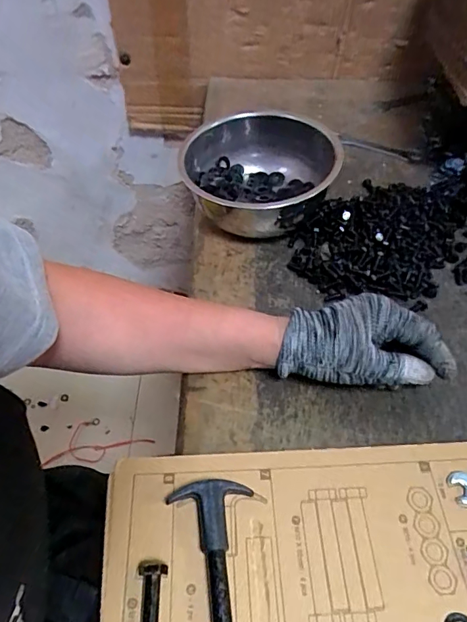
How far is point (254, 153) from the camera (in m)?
0.447
